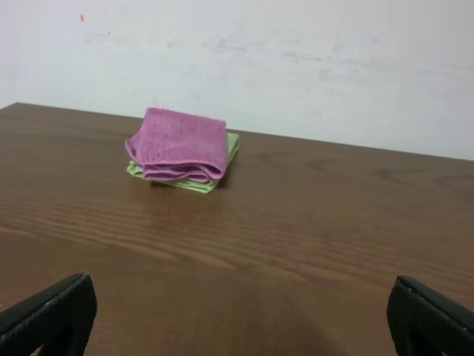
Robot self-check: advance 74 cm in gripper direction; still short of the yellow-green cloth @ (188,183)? No
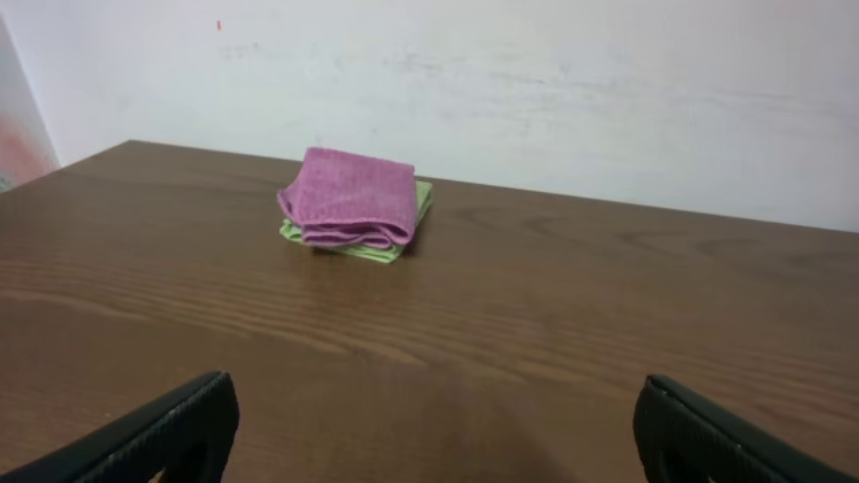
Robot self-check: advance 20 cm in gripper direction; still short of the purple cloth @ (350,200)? Yes
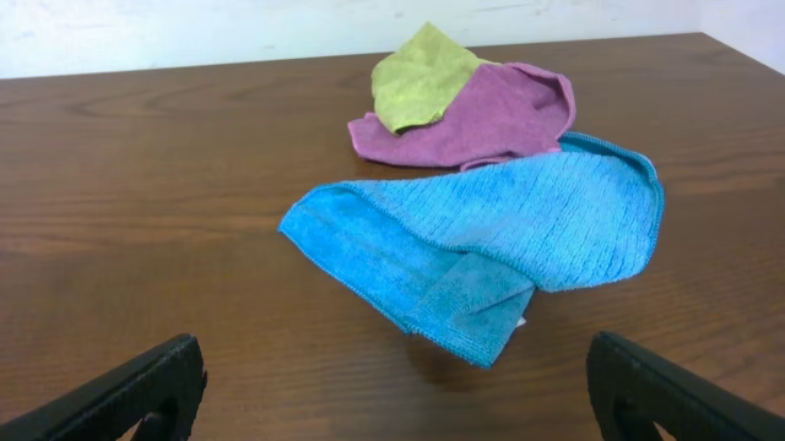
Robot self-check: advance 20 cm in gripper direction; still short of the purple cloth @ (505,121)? Yes
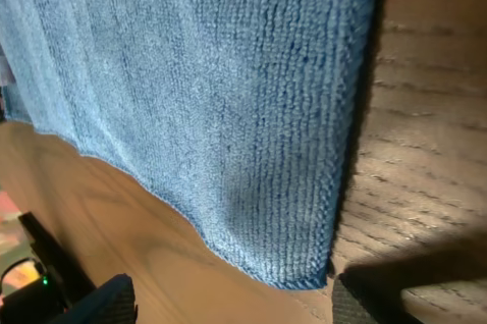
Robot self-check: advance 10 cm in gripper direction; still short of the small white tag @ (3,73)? Yes
